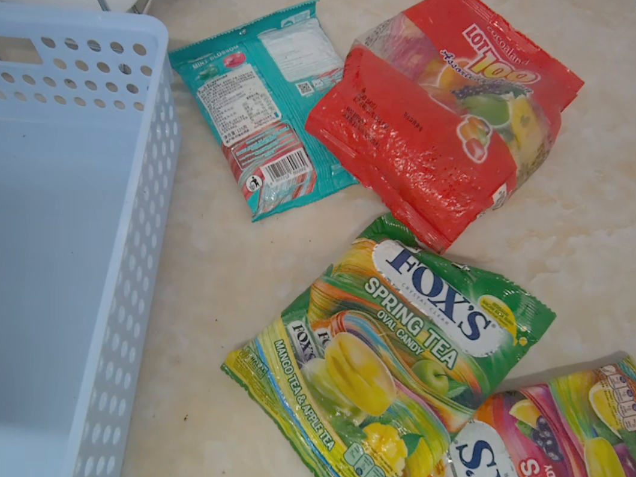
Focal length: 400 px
1. Guess how far the surface at (554, 282) is from the lens.
In camera coordinates, the surface at (554, 282) has a depth of 0.298 m.
2. How far is the basket at pixel (147, 183) from where the picture was taken?
The estimated depth of the basket at pixel (147, 183) from the camera is 0.235 m.
3. Can you estimate how far the surface at (620, 295) is from the basket at pixel (147, 183)?
From the basket at pixel (147, 183) to the surface at (620, 295) it is 0.331 m.
4. Of the surface at (516, 318) and the surface at (451, 27), which sits deeper in the scene?
Of the surface at (516, 318) and the surface at (451, 27), the more distant from the viewpoint is the surface at (451, 27).
5. Between the surface at (595, 68) and the surface at (620, 295), what's closest to the camera?
In this photo, of the surface at (595, 68) and the surface at (620, 295), the one closer to the camera is the surface at (620, 295).
